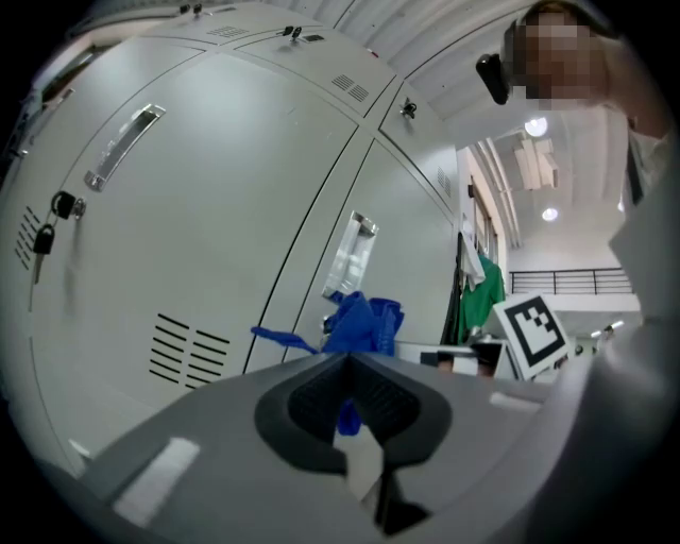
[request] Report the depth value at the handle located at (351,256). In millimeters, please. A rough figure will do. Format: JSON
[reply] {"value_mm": 177}
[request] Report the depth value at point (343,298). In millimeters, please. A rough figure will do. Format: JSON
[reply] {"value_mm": 163}
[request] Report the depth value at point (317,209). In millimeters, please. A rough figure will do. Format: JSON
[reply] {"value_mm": 157}
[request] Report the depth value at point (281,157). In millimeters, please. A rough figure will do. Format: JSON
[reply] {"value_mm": 138}
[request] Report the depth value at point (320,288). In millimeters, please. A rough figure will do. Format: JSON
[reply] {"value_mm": 157}
